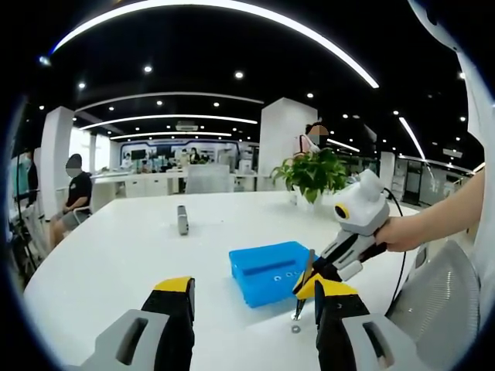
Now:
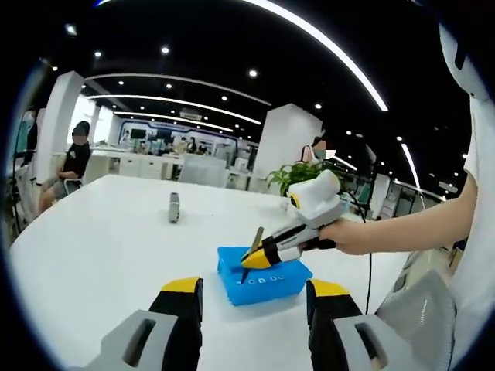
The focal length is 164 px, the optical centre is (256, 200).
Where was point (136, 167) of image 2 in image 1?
[142, 187]
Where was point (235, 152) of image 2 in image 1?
[237, 155]
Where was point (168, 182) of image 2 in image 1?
[176, 196]
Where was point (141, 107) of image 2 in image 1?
[137, 128]
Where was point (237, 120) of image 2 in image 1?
[233, 124]
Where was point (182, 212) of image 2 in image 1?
[191, 223]
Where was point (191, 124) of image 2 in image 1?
[189, 135]
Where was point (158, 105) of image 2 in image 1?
[152, 123]
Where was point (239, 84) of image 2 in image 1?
[228, 88]
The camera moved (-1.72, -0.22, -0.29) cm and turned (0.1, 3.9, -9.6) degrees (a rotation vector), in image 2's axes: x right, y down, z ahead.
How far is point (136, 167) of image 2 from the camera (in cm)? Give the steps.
Same point in image 1: (142, 187)
Lens distortion: too large to triangulate
Depth by eye ≈ 200.2 cm
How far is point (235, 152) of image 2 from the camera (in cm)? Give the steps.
Same point in image 1: (237, 155)
Lens distortion: small
With the camera's turn undone = (237, 155) rotated by (-0.1, -3.9, 9.6) degrees = (233, 151)
Shift in x = 233 − 235 = -2 px, too small to triangulate
Depth by eye ≈ 493.9 cm
